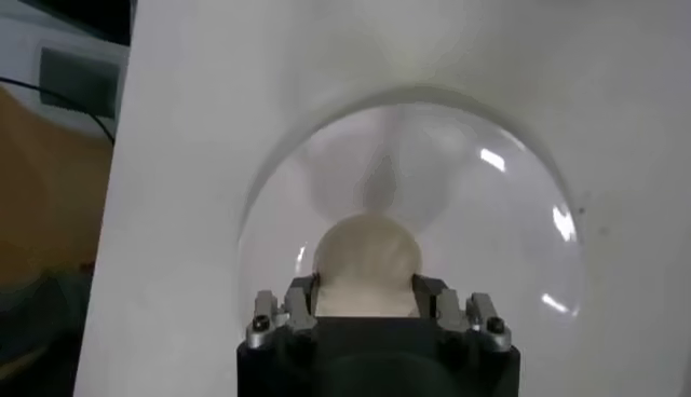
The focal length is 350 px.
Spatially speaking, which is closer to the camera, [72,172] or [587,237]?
[587,237]

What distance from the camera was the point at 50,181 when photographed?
103.6 centimetres

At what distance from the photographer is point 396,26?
32.4 cm

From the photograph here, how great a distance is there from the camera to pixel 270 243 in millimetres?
313

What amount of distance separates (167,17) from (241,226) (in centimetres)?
19.7

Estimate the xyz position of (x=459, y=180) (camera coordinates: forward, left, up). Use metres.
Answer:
(0.327, -0.102, 0.018)

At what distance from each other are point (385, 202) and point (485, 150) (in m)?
0.100

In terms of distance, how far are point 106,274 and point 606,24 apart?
0.525m

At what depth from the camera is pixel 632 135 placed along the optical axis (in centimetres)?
34.3

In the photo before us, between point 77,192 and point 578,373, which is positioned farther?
point 77,192

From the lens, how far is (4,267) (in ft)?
3.513

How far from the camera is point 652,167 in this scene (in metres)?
0.346

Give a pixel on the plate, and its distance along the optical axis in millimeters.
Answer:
(486, 216), 334 millimeters

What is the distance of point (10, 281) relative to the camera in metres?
1.078

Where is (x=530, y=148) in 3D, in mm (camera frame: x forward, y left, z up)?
(339, -175, 50)

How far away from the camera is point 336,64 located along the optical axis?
0.323 metres

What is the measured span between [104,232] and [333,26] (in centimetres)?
28.2

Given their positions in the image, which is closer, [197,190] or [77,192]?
[197,190]
